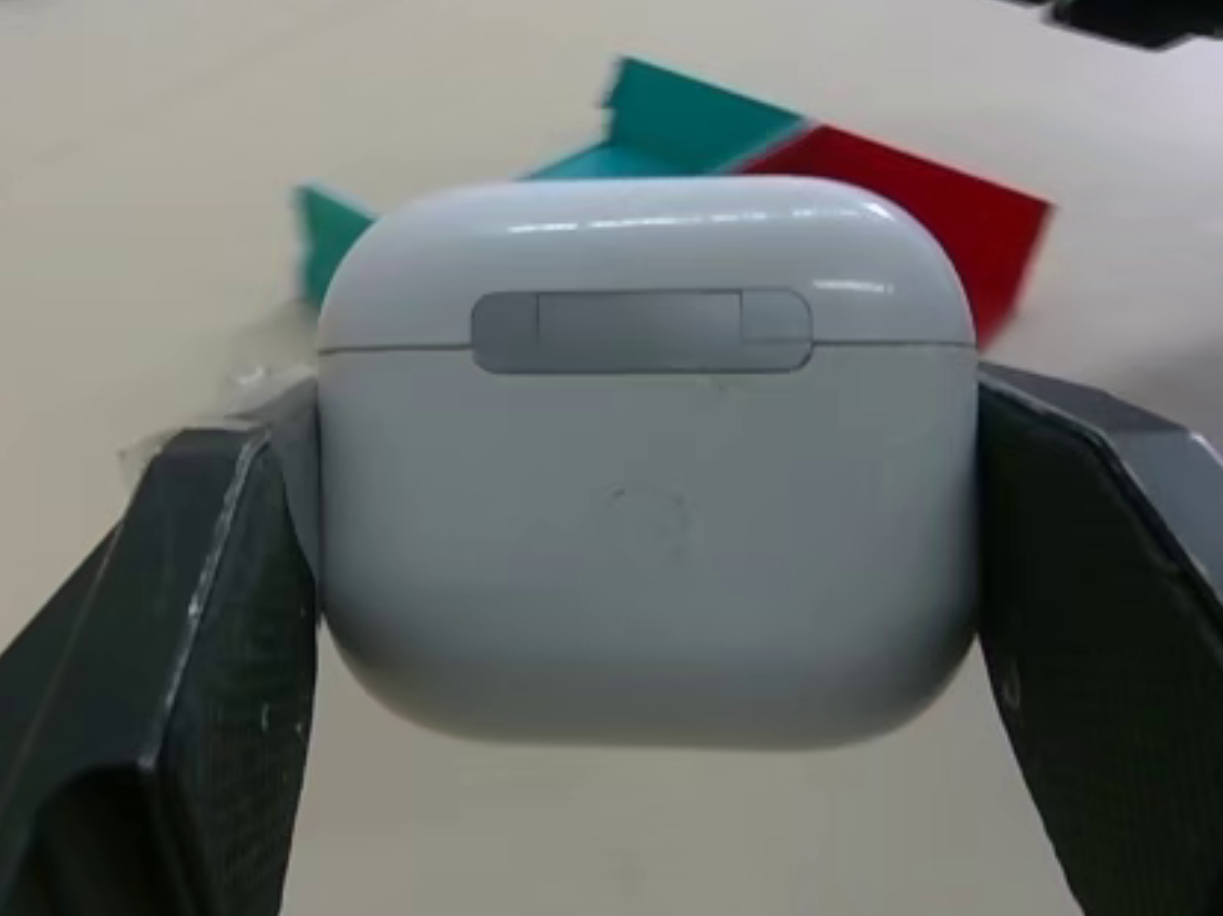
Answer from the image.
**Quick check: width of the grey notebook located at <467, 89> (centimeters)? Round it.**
not in the image

**Does the white case located at <643, 458> measure less than 2 cm from side to side? (yes/no)**
no

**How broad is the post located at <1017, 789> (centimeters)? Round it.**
no post in view

